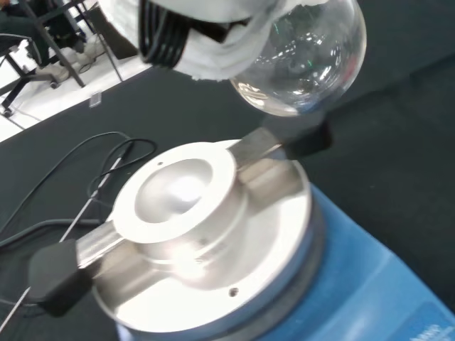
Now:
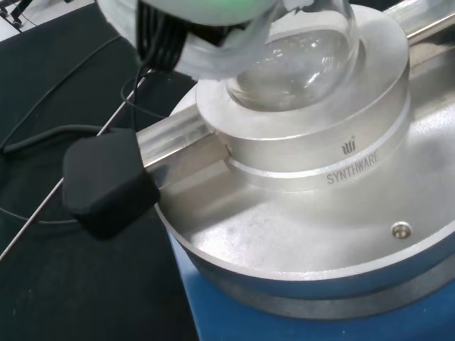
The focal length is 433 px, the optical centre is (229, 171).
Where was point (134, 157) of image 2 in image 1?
[71, 260]
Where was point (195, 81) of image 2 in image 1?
hidden
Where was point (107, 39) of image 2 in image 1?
[80, 141]
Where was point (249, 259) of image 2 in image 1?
[148, 319]
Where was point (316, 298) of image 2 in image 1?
[192, 340]
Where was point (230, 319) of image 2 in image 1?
out of view
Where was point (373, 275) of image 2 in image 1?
[217, 321]
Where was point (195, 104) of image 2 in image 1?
[116, 216]
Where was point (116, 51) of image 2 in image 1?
[86, 151]
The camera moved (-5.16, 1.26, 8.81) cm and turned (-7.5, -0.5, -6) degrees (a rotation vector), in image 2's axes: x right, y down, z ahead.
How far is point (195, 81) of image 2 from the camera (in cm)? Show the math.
Same point in image 1: hidden, so can't triangulate
Depth by eye ≈ 39.8 cm
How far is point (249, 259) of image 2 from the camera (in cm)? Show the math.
Same point in image 1: (148, 319)
Lens distortion: small
Corrected for the turn = (148, 319) rotated by (7.5, 0.5, 6) degrees = (143, 249)
Shift in x = 143 - 249 = -106 px
Pixels from centre = 143 - 229 = -86 px
Depth = (focal length · move right - pixels from centre · move ahead) / shift = (433 · (-5.16) - (-86) · 8.81) / (-106) = (-2234.28 - (-757.66)) / (-106) = -1476.62 / (-106) = 13.9 cm
